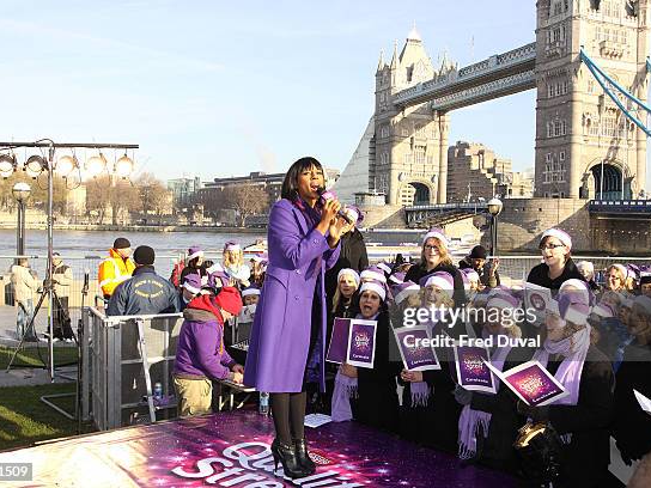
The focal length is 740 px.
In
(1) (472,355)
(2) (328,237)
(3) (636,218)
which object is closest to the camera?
(2) (328,237)

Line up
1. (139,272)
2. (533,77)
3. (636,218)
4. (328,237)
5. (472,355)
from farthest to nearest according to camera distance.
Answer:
(533,77)
(636,218)
(139,272)
(472,355)
(328,237)

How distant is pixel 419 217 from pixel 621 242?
25.0 meters

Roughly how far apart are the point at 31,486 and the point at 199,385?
1746 millimetres

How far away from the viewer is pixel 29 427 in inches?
241

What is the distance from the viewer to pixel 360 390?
15.5ft

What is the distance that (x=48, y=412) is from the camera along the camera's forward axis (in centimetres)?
671

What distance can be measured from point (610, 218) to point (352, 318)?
176 ft

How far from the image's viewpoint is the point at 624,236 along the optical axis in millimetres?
54696

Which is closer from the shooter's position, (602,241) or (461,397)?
(461,397)

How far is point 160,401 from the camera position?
5.49 metres

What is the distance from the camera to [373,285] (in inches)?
187

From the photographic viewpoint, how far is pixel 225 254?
857 centimetres

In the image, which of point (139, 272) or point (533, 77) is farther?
point (533, 77)

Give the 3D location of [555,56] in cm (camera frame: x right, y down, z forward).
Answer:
(1976, -1606, 6388)

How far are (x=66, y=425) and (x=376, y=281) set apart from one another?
3159 millimetres

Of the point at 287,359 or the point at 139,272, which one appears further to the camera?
the point at 139,272

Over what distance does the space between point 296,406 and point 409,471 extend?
0.74 m

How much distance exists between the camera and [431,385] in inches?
174

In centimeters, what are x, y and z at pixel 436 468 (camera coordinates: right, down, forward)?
(57, 115, 382)

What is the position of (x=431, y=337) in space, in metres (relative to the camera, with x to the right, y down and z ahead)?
(0.61, 0.55, 4.32)

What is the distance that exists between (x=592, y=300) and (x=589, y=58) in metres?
62.8

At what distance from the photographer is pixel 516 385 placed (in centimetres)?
350
